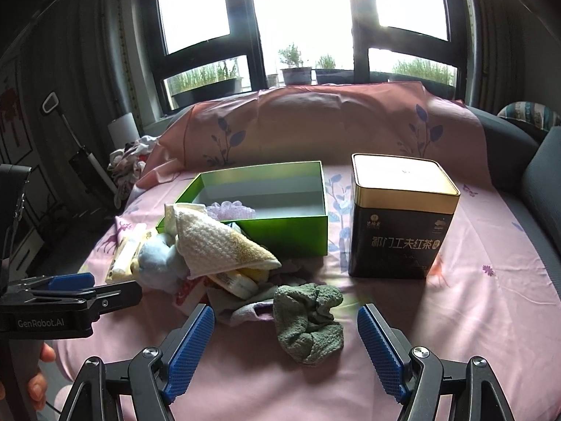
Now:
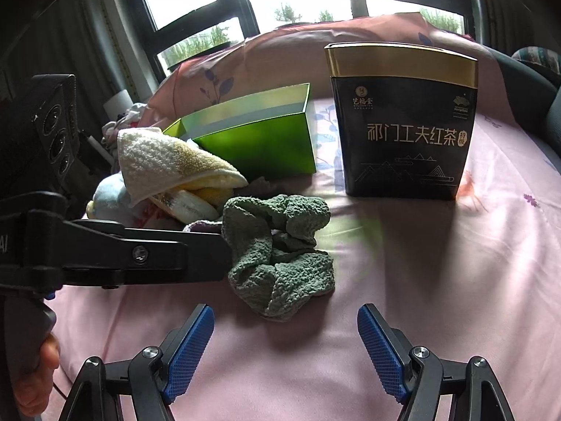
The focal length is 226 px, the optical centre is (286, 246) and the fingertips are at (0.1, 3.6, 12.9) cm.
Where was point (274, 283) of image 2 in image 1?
[313, 345]
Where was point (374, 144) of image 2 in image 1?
[375, 248]
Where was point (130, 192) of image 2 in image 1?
[191, 267]
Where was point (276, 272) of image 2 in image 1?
[313, 338]
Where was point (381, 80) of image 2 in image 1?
[388, 211]
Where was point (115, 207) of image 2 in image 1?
[164, 270]
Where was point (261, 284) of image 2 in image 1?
[303, 345]
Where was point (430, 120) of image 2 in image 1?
[416, 235]
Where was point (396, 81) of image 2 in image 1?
[398, 212]
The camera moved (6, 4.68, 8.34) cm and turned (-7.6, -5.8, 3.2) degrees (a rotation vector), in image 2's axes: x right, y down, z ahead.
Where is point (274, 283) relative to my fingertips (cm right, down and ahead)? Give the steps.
In image 1: (313, 345)
Lens distortion: small
Without the rotation = (313, 345) rotated by (7.6, 5.8, -3.2) degrees = (339, 310)
Disparity in x = 339 - 274 = 65 px
Pixels from centre = 339 - 286 = 53 px
Depth = (focal length * move right - pixels from centre * move ahead) / disparity = (226 * 6 - 53 * 8.34) / 65 = (1356 - 442.02) / 65 = 913.98 / 65 = 14.1 cm
Right of the camera = (x - centre x) * depth / focal length = (274 - 286) * 14.1 / 226 = -0.7 cm
Down from the camera = (y - centre y) * depth / focal length = (283 - 246) * 14.1 / 226 = 2.3 cm
From the fingertips = (right, down, depth) - fingertips = (-0.7, 2.3, 14.1) - (0.1, 3.6, 12.9) = (-0.8, -1.3, 1.2) cm
If I closed now, would that point be between the fingertips? maybe
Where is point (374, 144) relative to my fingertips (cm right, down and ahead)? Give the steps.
In image 1: (375, 248)
Lens distortion: too large to triangulate
Depth: about 16.3 cm
Right of the camera: about 7.3 cm
Down from the camera: about -8.4 cm
From the fingertips = (right, down, depth) - fingertips = (7.3, -8.4, 16.3) - (0.1, 3.6, 12.9) = (7.2, -12.0, 3.4) cm
If I closed now, would that point be between the fingertips? no
